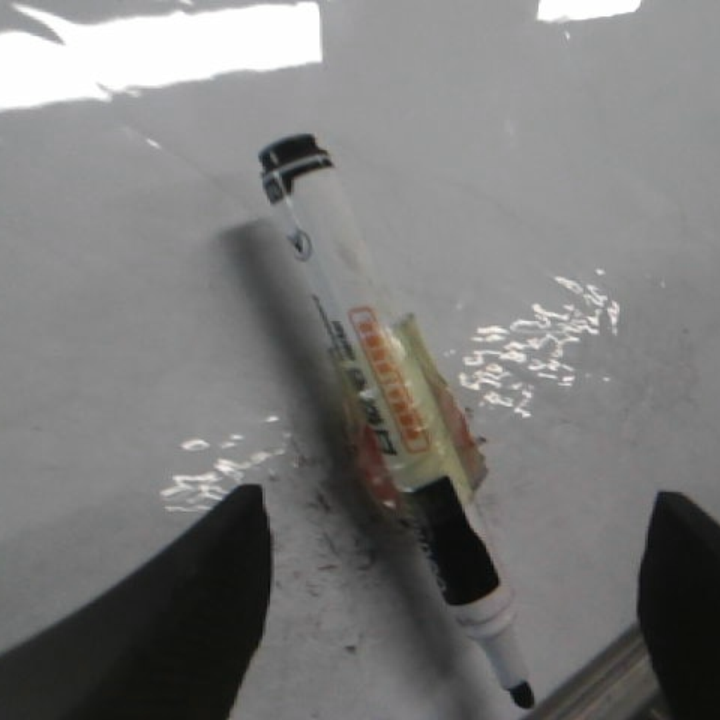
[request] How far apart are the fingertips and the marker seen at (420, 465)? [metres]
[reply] 0.031
